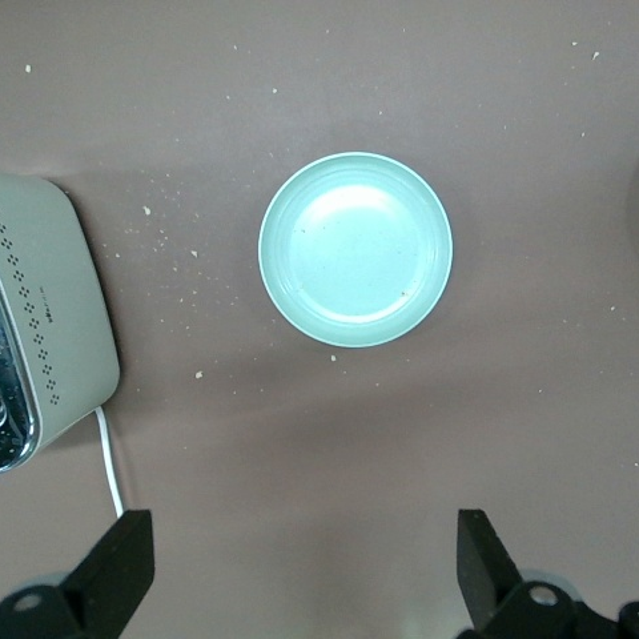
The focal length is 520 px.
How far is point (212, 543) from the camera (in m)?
0.620
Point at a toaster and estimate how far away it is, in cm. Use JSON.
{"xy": [13, 360], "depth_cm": 39.2}
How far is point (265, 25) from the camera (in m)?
0.508
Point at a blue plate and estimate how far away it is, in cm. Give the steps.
Position in the image: (354, 240)
Endpoints: (286, 318), (424, 181)
Span in the image = √((424 - 286)² + (318 - 181)²) = 194 px
Actual span ≈ 19.9 cm
Distance from the camera = focal length × actual span / span in the image = 520 × 19.9 / 194 = 53.3 cm
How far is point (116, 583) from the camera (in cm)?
12.6
